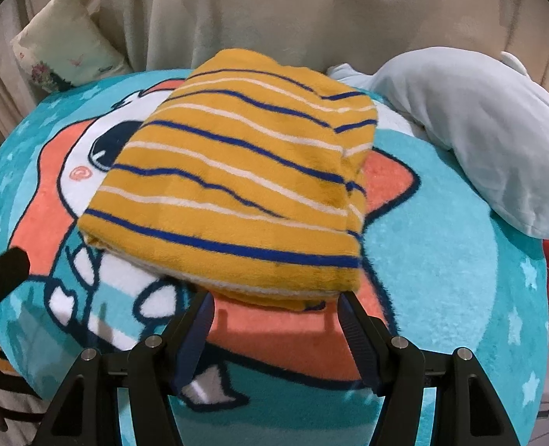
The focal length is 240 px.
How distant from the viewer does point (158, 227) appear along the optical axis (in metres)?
0.139

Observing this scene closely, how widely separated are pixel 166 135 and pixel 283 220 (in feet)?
0.372

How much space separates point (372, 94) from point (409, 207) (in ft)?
0.725

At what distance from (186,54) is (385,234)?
19.01 inches

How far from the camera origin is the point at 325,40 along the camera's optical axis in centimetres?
30.7

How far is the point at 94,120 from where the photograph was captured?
28.0cm

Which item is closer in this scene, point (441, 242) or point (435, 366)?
point (435, 366)

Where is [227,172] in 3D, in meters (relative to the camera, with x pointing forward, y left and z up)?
(0.158, 0.032, 0.035)

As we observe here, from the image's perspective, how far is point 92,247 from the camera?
17.7cm

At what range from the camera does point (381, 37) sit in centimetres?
27.0

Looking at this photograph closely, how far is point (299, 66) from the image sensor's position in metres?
0.363

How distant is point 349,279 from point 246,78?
18.5 centimetres

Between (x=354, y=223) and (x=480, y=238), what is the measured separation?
17.1 cm

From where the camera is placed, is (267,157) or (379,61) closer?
(267,157)

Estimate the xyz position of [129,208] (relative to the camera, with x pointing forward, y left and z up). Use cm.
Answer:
(14.6, 10.3, 1.1)

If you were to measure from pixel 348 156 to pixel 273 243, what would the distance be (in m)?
0.090

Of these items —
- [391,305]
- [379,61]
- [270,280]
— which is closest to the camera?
[270,280]

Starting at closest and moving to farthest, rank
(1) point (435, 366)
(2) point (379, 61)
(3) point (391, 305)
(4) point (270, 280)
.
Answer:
1. (1) point (435, 366)
2. (4) point (270, 280)
3. (3) point (391, 305)
4. (2) point (379, 61)

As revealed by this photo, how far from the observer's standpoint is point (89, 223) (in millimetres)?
146

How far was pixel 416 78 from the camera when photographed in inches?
9.17

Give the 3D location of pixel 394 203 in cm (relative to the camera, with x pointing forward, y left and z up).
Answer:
(21.0, -11.6, 2.0)

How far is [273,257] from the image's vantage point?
12.8 centimetres
